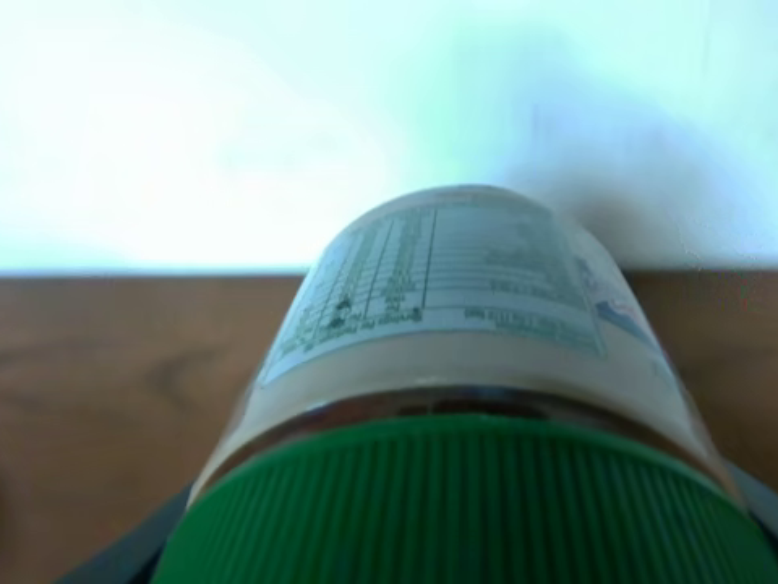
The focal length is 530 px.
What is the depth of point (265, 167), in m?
0.35
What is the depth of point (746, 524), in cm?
6.0
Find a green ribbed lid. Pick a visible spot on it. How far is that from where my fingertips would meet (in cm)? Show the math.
Where the fingertips would meet: at (446, 483), depth ≈ 9.5 cm
Green ribbed lid: at (641, 528), depth ≈ 5.0 cm
Forward = object depth - fingertip depth = 5.0 - 9.5 = -4.5 cm
Right of the fingertips ≈ 1.9 cm
Down from the fingertips ≈ -1.2 cm
Total distance = sqrt(forward^2 + right^2 + down^2) = sqrt((-4.5)^2 + 1.9^2 + (-1.2)^2) = 5.0 cm
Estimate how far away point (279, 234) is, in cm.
41.9
